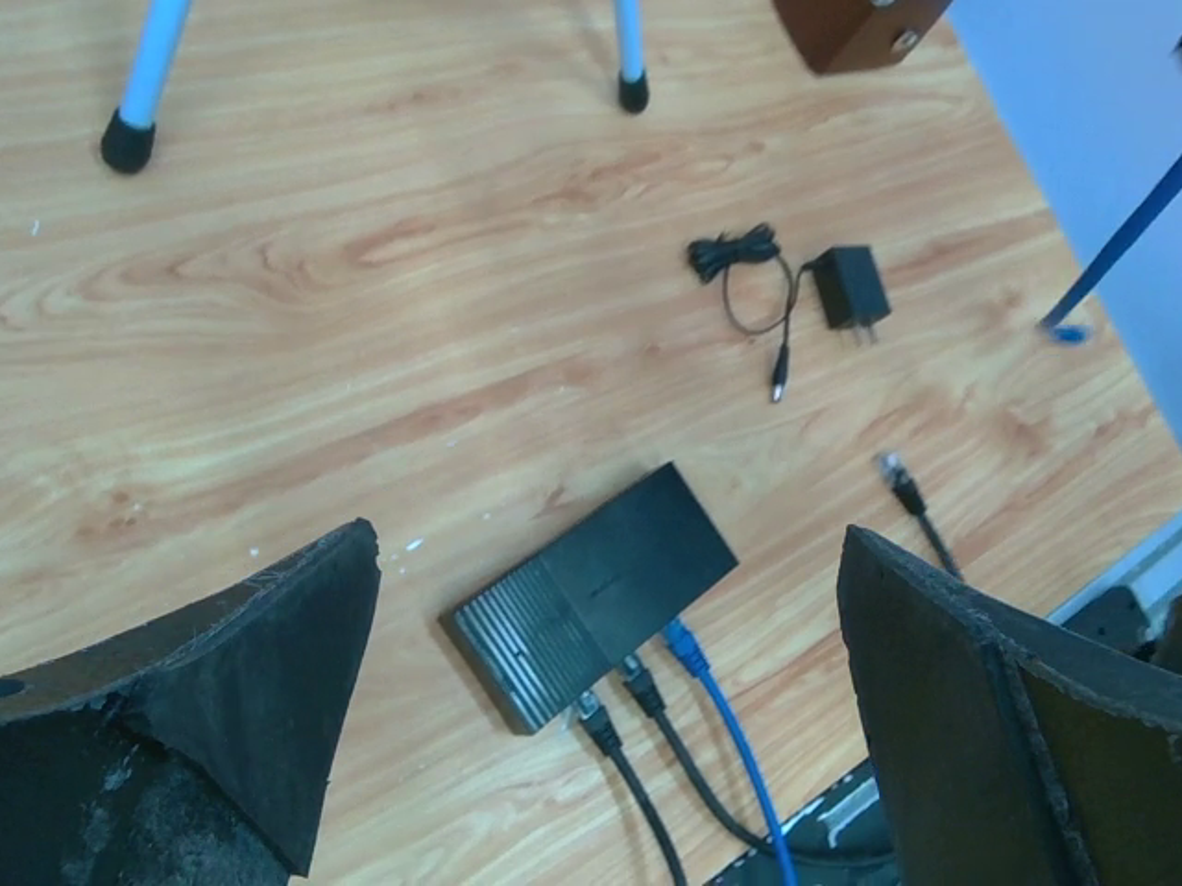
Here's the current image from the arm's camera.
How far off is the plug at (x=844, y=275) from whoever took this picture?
504 mm

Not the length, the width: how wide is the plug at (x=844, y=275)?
40 mm

